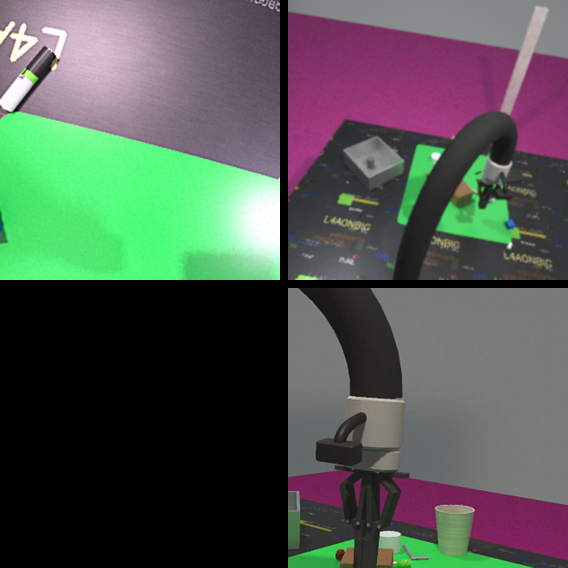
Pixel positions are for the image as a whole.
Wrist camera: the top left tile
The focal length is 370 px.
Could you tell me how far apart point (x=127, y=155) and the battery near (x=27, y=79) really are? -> Around 0.075m
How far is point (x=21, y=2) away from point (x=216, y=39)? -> Around 0.128m
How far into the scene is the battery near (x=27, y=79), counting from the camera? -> Around 0.212m
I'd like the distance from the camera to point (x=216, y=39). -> Around 0.220m
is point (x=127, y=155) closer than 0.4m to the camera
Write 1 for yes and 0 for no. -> 1
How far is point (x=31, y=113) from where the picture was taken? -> Around 0.221m
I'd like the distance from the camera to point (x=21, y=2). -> Around 0.223m
